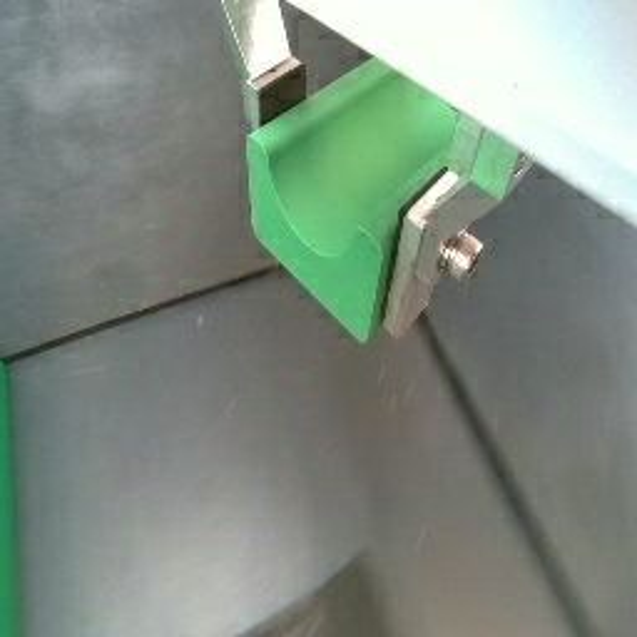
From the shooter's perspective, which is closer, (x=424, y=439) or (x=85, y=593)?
(x=85, y=593)

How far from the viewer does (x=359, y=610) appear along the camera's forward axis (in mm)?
220

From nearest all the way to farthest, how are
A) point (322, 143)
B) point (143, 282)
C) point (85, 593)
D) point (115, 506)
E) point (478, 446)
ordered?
point (322, 143) < point (85, 593) < point (115, 506) < point (478, 446) < point (143, 282)

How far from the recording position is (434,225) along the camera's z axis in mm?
101

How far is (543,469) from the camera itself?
0.261m

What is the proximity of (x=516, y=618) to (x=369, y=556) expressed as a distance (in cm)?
9.5

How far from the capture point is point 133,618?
0.240 m

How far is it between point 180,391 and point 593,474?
0.956 feet

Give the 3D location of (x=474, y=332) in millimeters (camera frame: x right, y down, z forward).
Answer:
(128, 6, 306)

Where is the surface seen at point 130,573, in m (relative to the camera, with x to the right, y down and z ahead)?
(-0.117, 0.123, 0.251)

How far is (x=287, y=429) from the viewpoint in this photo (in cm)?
29.8

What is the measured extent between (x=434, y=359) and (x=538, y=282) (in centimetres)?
9.0

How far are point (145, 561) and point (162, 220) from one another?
19.8cm

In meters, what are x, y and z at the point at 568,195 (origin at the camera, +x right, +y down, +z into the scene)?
(0.184, -0.067, 0.275)

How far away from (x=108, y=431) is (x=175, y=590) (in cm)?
10.5

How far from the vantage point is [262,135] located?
0.449ft

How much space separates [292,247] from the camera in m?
0.146

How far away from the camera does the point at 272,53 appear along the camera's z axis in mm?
138

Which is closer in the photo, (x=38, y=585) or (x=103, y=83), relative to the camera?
(x=38, y=585)

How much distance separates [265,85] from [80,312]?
0.264 m

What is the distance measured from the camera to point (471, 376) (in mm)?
302

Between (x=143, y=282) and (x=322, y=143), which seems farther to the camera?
(x=143, y=282)

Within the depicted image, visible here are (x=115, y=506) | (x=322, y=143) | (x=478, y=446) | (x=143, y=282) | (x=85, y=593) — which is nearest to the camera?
(x=322, y=143)
